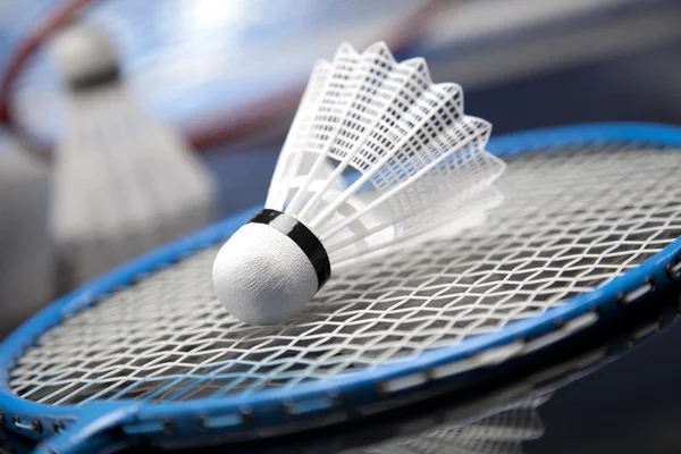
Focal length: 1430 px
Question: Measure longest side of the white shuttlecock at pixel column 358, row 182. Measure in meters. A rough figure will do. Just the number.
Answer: 0.08

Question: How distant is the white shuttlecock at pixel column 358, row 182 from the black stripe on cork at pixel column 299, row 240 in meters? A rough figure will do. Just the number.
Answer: 0.02

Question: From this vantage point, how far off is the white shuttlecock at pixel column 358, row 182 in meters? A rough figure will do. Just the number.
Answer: 0.36

